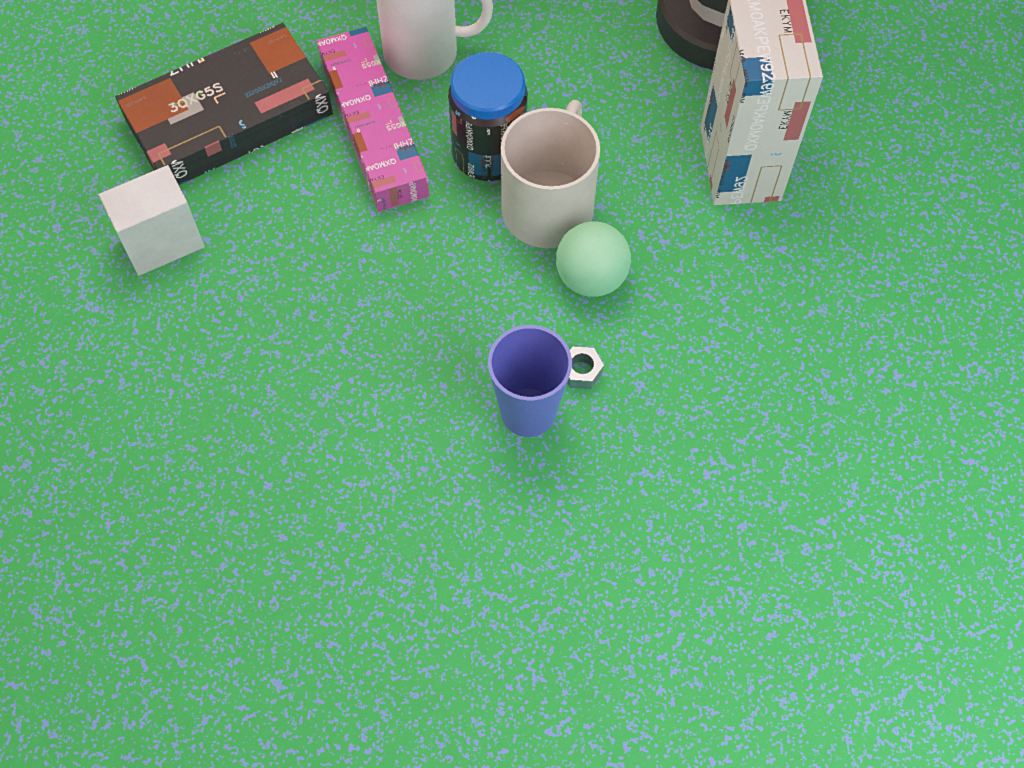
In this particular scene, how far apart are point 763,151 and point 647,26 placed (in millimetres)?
244

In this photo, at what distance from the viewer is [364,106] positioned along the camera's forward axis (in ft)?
4.05

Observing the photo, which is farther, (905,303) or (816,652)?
(905,303)

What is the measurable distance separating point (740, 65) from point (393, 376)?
0.40m

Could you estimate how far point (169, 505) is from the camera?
1.10 m

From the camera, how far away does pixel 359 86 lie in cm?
124.5

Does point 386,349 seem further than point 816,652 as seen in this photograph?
Yes

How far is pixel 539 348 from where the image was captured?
1.08 metres

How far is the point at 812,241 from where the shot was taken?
1.21 meters

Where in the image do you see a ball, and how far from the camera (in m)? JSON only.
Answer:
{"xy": [593, 259], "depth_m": 1.130}

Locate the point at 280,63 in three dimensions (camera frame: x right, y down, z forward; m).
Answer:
(-0.222, -0.308, 1.253)

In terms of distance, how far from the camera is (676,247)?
1.21 m

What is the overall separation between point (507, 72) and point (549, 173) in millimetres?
118

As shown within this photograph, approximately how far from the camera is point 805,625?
3.454 ft

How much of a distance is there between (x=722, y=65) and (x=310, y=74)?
39.1 cm

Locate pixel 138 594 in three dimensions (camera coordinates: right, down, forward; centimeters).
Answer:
(-30.4, 17.1, 106.2)

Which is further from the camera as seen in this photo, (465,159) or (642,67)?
(642,67)

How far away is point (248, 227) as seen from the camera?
121.6 cm
